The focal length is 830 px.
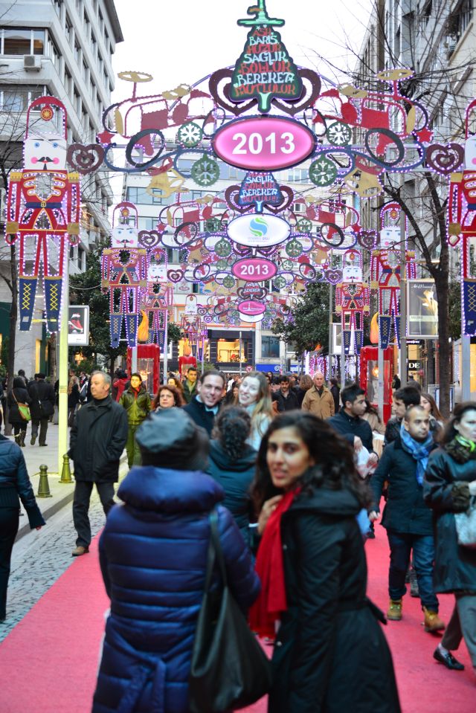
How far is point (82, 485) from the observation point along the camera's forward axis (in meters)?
9.02

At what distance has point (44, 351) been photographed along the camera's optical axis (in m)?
42.8

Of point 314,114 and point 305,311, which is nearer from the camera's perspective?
point 314,114

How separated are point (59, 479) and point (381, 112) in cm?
815

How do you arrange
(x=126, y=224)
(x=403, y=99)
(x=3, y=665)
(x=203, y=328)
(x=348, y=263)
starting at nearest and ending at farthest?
1. (x=3, y=665)
2. (x=403, y=99)
3. (x=126, y=224)
4. (x=348, y=263)
5. (x=203, y=328)

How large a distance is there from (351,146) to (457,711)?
10091 mm

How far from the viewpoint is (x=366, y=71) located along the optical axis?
56.0 ft

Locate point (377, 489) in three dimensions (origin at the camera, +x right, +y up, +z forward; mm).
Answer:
(1121, -1070, 6699)

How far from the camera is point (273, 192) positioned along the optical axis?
55.5 feet

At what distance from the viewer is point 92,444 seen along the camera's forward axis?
8.93 metres

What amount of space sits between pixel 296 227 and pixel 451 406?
335 inches

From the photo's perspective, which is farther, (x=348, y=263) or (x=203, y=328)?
(x=203, y=328)

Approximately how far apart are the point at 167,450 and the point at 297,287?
90.2 ft

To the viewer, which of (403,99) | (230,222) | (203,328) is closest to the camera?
(403,99)

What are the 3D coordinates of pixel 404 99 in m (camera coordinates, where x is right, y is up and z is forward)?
(2.46, 3.78, 12.27)

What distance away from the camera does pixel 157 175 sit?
15031 millimetres

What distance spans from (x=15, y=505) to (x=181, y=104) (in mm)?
8502

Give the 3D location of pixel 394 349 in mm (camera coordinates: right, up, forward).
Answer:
(5469, 234, 29125)

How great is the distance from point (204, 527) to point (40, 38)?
4219 cm

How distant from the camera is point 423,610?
652 centimetres

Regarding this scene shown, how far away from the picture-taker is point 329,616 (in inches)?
122

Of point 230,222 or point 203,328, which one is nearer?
point 230,222

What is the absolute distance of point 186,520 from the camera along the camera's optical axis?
304 centimetres
